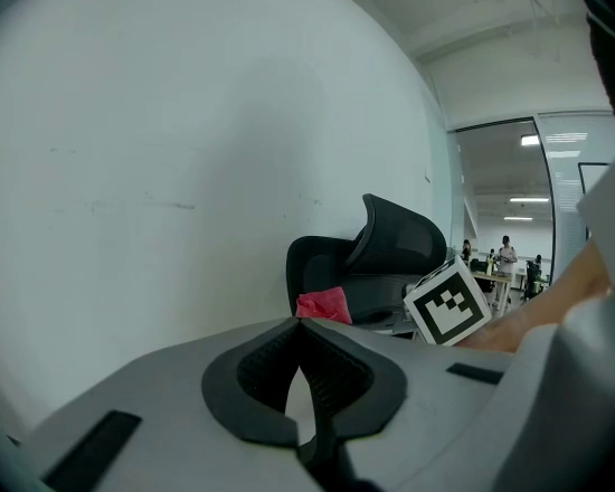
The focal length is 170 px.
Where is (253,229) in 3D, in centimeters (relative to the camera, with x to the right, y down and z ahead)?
(-10.2, -3.0, 30.6)

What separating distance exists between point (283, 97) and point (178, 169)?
11.42 inches

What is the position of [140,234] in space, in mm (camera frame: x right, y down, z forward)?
(-262, -15, 196)

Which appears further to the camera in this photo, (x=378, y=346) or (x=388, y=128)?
(x=388, y=128)

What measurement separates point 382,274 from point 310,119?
425 millimetres

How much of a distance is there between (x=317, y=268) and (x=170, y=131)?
0.37m

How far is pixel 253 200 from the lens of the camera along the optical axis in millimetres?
302

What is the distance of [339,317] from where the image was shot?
0.22 metres

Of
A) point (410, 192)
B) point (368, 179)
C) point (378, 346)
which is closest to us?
point (378, 346)

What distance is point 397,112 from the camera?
0.62 metres

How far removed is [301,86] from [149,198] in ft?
1.44

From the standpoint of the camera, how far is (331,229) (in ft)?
1.37

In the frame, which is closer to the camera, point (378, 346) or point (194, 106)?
point (378, 346)

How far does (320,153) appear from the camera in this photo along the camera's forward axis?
384 millimetres

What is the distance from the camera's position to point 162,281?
8.65 inches

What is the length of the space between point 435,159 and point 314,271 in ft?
4.00

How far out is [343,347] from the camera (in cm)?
7.0

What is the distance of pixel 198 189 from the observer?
0.801 ft

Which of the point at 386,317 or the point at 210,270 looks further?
the point at 210,270

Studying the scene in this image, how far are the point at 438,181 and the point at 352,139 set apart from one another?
0.90 meters

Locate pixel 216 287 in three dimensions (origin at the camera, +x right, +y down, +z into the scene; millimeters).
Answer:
(-160, 76, 271)

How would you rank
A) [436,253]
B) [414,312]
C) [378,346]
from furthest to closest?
[436,253], [414,312], [378,346]

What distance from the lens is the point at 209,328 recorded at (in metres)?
0.27
